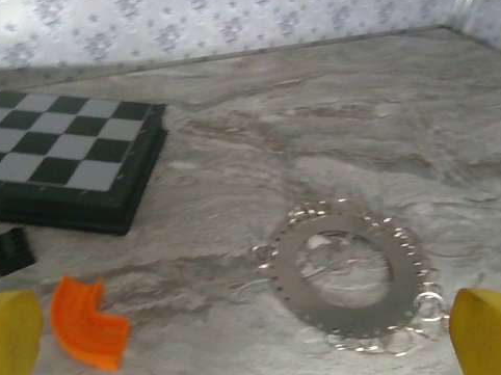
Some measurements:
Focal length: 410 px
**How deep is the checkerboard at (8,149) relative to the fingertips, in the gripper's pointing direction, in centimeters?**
31.6 centimeters.

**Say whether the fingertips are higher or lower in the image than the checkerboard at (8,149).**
Lower.

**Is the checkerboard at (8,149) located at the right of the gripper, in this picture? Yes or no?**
No.

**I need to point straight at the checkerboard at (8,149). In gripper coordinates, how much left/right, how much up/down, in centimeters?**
24.6 centimeters left, then 10.0 centimeters down.

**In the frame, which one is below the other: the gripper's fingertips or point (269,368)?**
Point (269,368).

